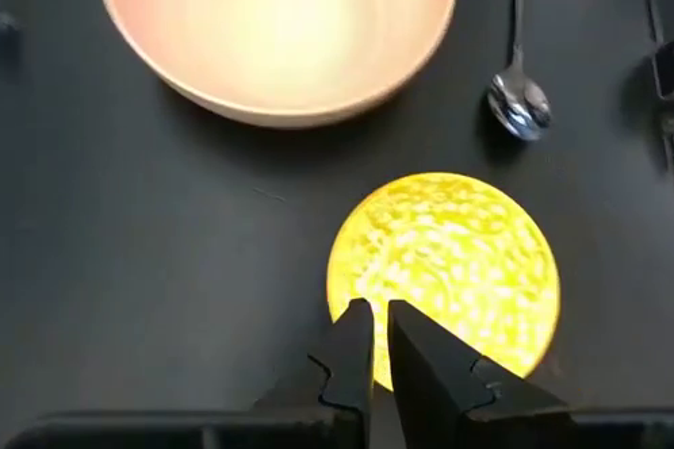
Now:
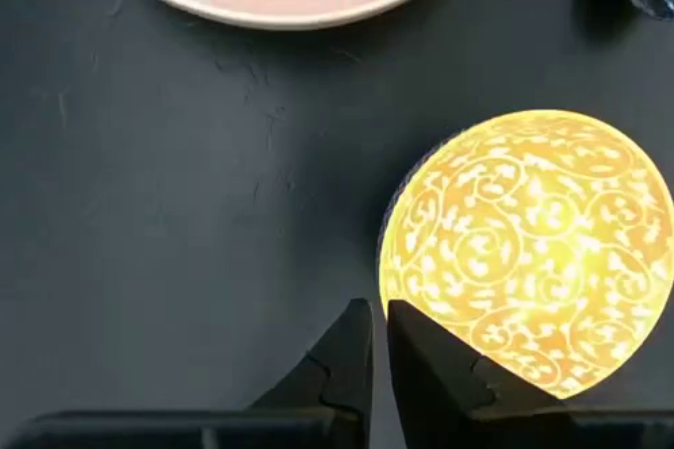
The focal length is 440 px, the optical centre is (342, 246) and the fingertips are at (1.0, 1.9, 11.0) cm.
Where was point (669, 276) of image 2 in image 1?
[555, 298]
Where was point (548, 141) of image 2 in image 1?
[457, 206]
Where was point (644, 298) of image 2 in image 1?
[541, 319]
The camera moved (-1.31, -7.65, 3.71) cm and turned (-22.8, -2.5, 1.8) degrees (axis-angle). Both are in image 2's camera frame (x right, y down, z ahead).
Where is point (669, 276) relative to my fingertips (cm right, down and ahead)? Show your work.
Same point in image 1: (555, 298)
Lens distortion: small
Corrected for the turn = (555, 298) rotated by (22.8, 2.5, -1.8) degrees = (587, 111)
Shift in y = 111 - 276 = -165 px
Pixels from centre = 111 - 246 = -135 px
Depth = (focal length × move down - pixels from centre × move ahead) / shift = (440 × (-7.65) - (-135) × 3.71) / (-165) = (-3366 - (-500.85)) / (-165) = -2865.15 / (-165) = 17.4 cm
Right of the camera ≈ 13.1 cm
Down from the camera ≈ 1.2 cm
From the fingertips = (right, down, depth) - fingertips = (13.1, 1.2, 17.4) - (1.0, 1.9, 11.0) = (12.1, -0.7, 6.4) cm
Between the fingers? no
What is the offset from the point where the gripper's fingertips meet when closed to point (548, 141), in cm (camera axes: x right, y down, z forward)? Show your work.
Same point in image 1: (457, 206)
Lens distortion: small
Corrected for the turn = (457, 206) rotated by (22.8, 2.5, -1.8) degrees = (490, 5)
Shift in y = 5 - 141 = -136 px
Pixels from centre = 5 - 246 = -241 px
Depth = (focal length × move down - pixels from centre × move ahead) / shift = (440 × (-7.65) - (-241) × 3.71) / (-136) = (-3366 - (-894.11)) / (-136) = -2471.89 / (-136) = 18.2 cm
Right of the camera = (x - centre x) × depth / focal length = (548 - 342) × 18.2 / 440 = 8.5 cm
Down from the camera = (y - centre y) × depth / focal length = (141 - 246) × 18.2 / 440 = -4.3 cm
From the fingertips = (right, down, depth) - fingertips = (8.5, -4.3, 18.2) - (1.0, 1.9, 11.0) = (7.5, -6.2, 7.2) cm
Between the fingers? no
